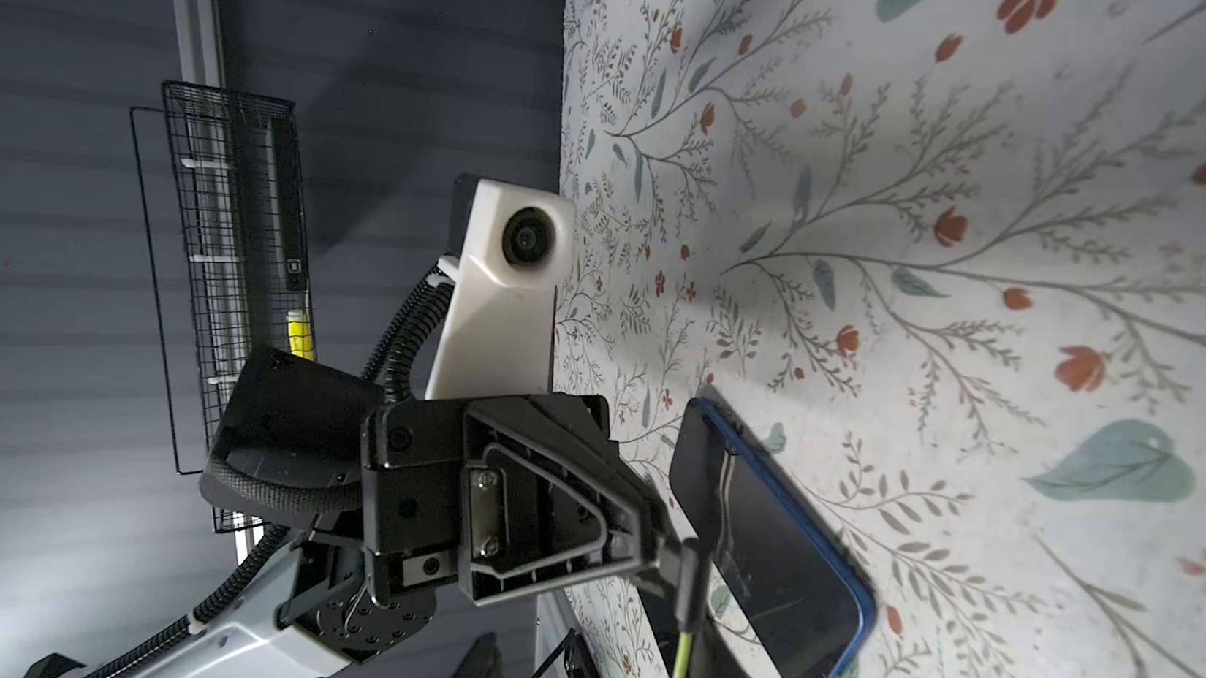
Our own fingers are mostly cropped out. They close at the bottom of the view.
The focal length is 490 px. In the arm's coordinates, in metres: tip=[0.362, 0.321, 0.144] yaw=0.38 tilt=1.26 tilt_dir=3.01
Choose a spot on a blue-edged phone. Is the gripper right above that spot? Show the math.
Blue-edged phone: pixel (802, 595)
Spot straight below the gripper: (1037, 581)
Error right in the picture ~ -0.086 m
Error up in the picture ~ -0.032 m
Picture right, in the arm's axes = (cos(yaw), sin(yaw)) = (cos(0.38), sin(0.38)) = (0.929, 0.371)
Picture up, in the arm's axes = (-sin(yaw), cos(yaw)) = (-0.371, 0.929)
Move = error right * picture right + error up * picture up = -0.086 * (0.929, 0.371) + (-0.032) * (-0.371, 0.929) = (-0.068, -0.062) m
Target = tip + move = (0.362, 0.321) + (-0.068, -0.062) = (0.294, 0.259) m
Distance to move = sqrt((-0.068)**2 + (-0.062)**2) = 0.092 m
Lined up (within 0.02 m)? 0.092 >= 0.02, so no
